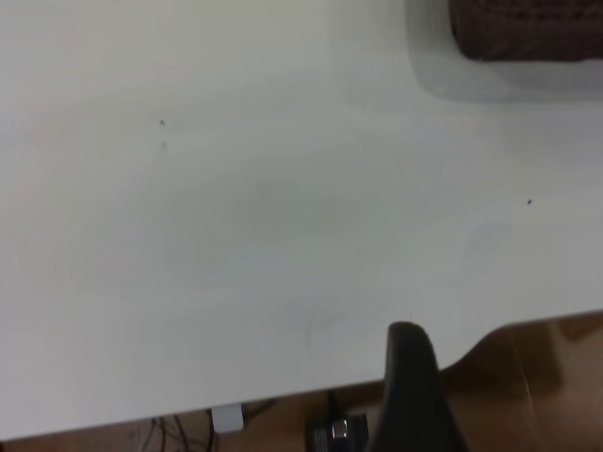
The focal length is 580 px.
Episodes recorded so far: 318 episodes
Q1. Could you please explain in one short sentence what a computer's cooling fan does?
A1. It moves air through the computer to keep its parts from overheating.

Q2. Which one's nearer, the spot at pixel (222, 318) or the spot at pixel (235, 72)?
A2. The spot at pixel (222, 318).

Q3. In three-dimensional space, how far apart are the spot at pixel (252, 36) and the basket near (529, 27)? Measure in centimeters.
A3. ~23 cm.

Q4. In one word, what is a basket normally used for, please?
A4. Storage

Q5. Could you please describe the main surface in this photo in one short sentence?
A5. It is a smooth, pale white tabletop with a few small dark specks on it.

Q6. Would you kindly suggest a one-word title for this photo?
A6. Tabletop

Q7. Which has the larger distance to the camera, the spot at pixel (252, 36) or the spot at pixel (484, 318)?
A7. The spot at pixel (252, 36).

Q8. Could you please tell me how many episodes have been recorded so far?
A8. 318 episodes

Q9. What's the distance to the basket near (529, 27) from the camera position? Measure in centimeters.
A9. ~40 cm.

